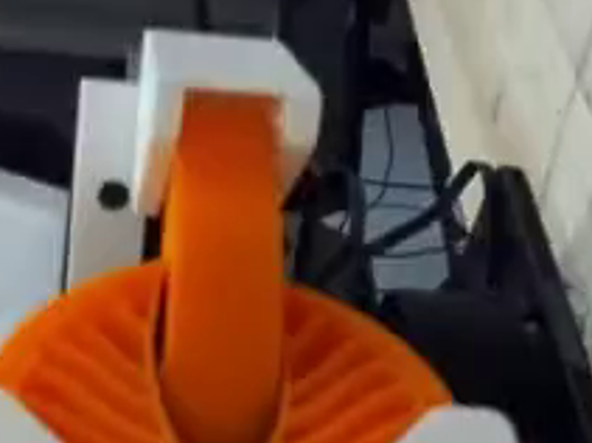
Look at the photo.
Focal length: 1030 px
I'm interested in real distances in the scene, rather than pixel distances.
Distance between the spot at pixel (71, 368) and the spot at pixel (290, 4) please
982 millimetres
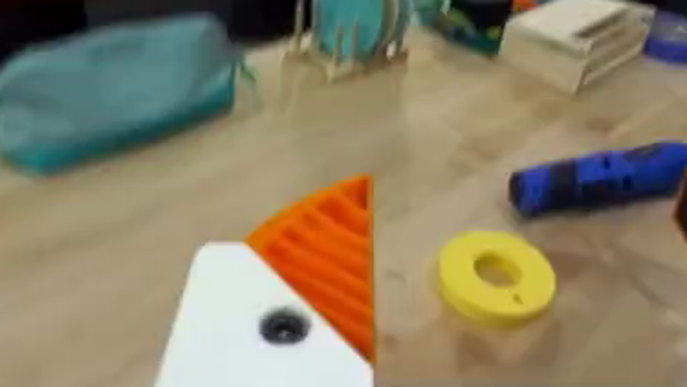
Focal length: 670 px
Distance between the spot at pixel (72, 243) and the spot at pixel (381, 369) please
255 millimetres
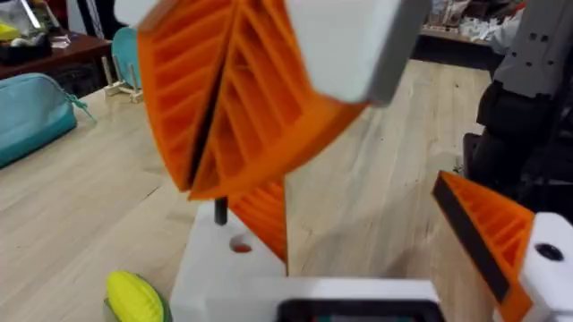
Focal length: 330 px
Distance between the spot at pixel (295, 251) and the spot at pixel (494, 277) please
211 millimetres
